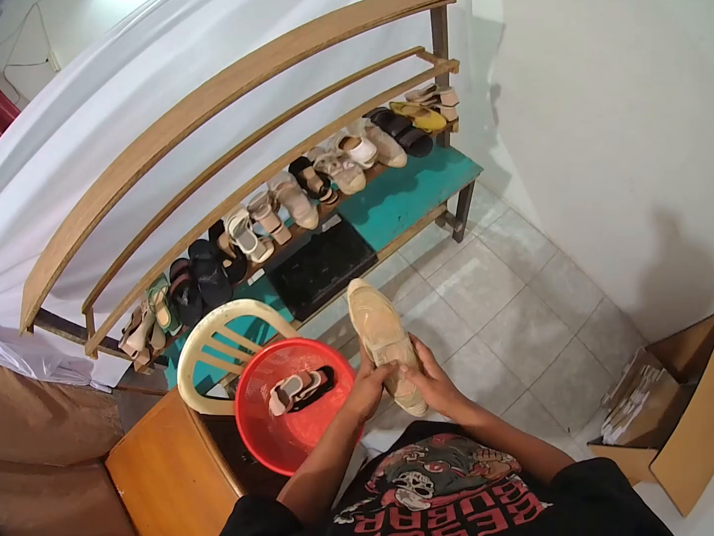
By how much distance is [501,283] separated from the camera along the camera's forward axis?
149.5cm

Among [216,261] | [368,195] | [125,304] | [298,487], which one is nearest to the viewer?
[298,487]

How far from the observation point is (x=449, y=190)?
1116 mm

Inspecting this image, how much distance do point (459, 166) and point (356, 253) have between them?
1.827 ft

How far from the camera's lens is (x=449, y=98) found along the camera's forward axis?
0.893 meters

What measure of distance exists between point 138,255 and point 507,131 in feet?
7.153

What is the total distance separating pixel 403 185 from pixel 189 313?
2.951 ft

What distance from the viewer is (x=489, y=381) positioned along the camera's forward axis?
130.5 cm

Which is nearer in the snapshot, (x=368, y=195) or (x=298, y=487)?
(x=298, y=487)

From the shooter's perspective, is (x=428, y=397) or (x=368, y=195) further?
(x=368, y=195)

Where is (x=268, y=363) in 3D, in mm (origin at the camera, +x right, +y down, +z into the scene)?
(-326, 346, 1046)

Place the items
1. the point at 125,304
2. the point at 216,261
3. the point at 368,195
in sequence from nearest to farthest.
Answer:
the point at 125,304 → the point at 216,261 → the point at 368,195

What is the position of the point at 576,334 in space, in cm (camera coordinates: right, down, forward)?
(114.7, 35.9, 128.6)

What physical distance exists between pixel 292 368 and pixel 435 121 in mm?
1048

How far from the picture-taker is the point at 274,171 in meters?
0.744

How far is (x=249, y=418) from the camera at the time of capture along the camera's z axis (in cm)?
95.4

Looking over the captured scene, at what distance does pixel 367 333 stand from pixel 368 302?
0.206ft

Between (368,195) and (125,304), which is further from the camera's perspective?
(368,195)

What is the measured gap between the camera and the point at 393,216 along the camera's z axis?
1113mm

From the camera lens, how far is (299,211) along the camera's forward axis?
896 millimetres

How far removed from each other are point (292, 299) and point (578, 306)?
4.809 ft

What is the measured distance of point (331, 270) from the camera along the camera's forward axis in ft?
3.497

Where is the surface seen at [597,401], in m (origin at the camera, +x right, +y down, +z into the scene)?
(1.203, 0.694, 1.084)
